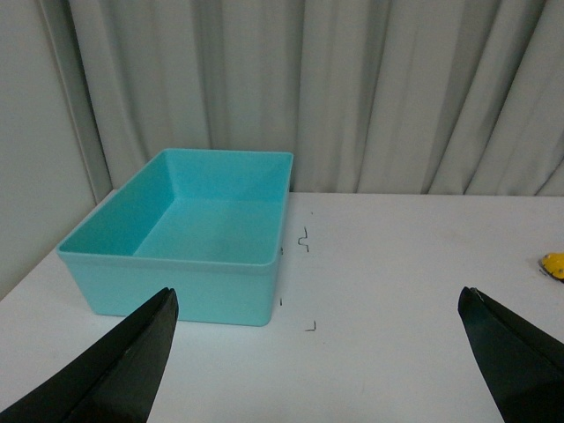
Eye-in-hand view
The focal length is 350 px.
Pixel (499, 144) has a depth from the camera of 603mm.
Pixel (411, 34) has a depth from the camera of 509mm.
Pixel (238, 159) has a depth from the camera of 611mm.
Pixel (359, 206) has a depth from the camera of 670mm.
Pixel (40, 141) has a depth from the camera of 514mm.
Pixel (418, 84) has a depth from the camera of 553mm.
